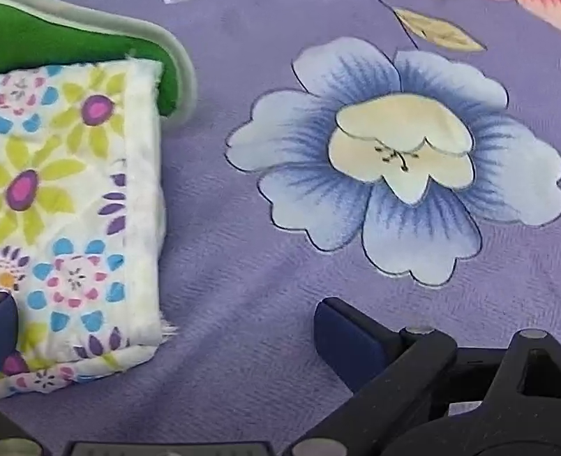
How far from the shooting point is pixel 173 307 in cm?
17.3

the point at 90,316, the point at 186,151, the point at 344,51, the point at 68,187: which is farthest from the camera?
the point at 344,51

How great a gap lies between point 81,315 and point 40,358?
1.9 cm

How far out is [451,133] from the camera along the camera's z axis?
0.211 metres

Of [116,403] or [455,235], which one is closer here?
[116,403]

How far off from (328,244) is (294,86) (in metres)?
0.086

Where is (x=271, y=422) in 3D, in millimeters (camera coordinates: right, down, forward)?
(-1, 59, 151)

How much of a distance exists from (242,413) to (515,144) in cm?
15.3

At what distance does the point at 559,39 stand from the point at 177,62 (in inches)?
8.41

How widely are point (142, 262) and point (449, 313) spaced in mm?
100

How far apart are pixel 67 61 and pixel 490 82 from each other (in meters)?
0.190

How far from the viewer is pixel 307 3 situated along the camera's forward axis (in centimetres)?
27.9

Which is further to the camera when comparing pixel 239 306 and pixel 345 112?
pixel 345 112

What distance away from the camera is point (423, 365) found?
8.7 centimetres

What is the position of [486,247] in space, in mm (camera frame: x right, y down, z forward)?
(75, 8, 180)

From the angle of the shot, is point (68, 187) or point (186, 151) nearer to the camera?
point (68, 187)

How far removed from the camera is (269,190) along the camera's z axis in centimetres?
20.0

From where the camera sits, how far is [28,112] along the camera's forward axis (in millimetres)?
168

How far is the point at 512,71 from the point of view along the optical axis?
236 mm

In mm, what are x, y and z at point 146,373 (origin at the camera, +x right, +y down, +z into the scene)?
(-41, 47, 160)

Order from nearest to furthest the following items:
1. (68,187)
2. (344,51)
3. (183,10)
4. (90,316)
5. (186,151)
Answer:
(90,316)
(68,187)
(186,151)
(344,51)
(183,10)

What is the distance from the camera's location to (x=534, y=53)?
244 mm

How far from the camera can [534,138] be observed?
0.681 ft
